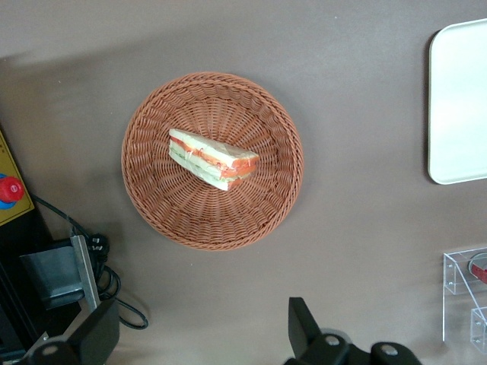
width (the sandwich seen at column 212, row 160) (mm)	65
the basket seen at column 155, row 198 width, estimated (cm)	29.2
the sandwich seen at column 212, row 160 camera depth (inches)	17.1
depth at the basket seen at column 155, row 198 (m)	0.518
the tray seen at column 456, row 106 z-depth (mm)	508
